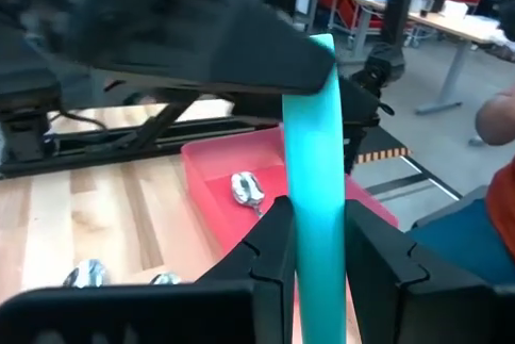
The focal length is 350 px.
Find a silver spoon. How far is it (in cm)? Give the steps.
Pixel: (247, 193)
Opposite edges: (237, 201), (260, 188)
Apparent span = sqrt((260 - 237)^2 + (201 - 188)^2) = 26 px
Actual span ≈ 3.8 cm
Distance = focal length * actual span / apparent span = 350 * 3.8 / 26 = 51.2 cm
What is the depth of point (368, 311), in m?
0.077
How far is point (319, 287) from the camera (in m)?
0.096
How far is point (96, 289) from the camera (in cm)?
3.6
